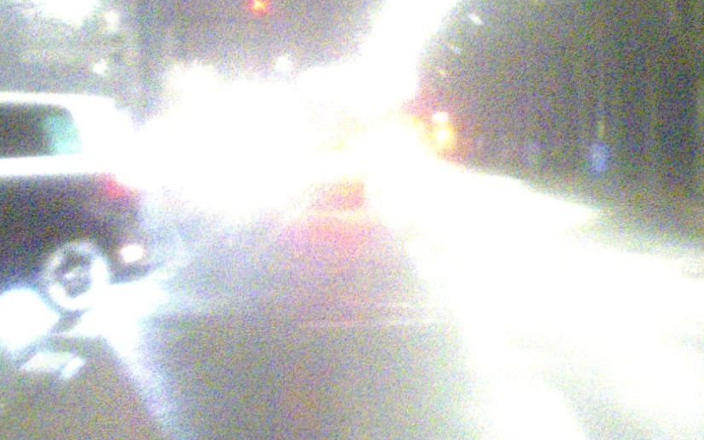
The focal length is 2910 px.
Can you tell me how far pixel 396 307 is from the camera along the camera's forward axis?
2613 cm

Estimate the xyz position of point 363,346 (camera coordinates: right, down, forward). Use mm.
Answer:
(84, 909, 21112)

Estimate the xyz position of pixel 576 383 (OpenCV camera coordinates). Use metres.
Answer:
(1.42, 1.02, 18.42)

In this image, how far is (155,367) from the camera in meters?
19.7

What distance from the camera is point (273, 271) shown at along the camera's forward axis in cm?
4237

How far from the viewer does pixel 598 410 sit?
55.1ft

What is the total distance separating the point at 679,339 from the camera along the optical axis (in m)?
22.4

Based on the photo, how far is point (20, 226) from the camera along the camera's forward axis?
2379 cm

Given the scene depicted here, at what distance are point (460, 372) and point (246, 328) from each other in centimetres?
377

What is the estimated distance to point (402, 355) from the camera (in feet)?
66.9

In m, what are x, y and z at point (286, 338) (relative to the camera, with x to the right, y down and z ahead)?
(-0.49, 0.88, 21.91)

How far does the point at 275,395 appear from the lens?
57.6 ft

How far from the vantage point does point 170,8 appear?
149 ft
